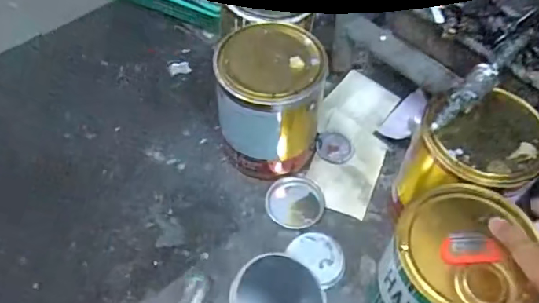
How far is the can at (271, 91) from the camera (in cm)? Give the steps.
Edge pixels: (270, 21), (270, 180)
Physical span ≈ 25.4 cm
Span in the image = 180 - 21 = 159 px
Focal length ≈ 500 px
Depth = focal length * physical span / span in the image = 500 * 25.4 / 159 = 79.9 cm
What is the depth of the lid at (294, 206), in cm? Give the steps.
Edge pixels: (264, 203), (325, 203)
Physical span ≈ 10.0 cm
Span in the image = 325 - 264 = 61 px
Depth = focal length * physical span / span in the image = 500 * 10.0 / 61 = 82.0 cm
